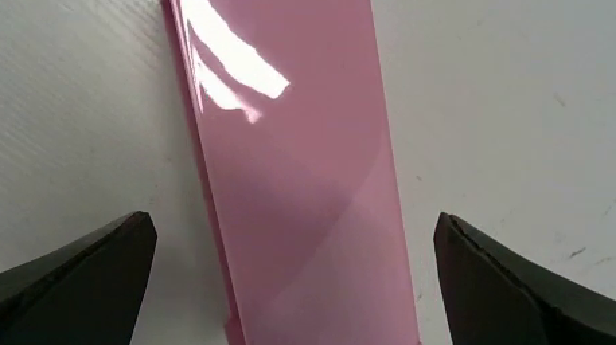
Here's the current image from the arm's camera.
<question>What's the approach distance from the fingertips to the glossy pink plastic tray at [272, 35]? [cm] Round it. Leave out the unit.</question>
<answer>7</answer>
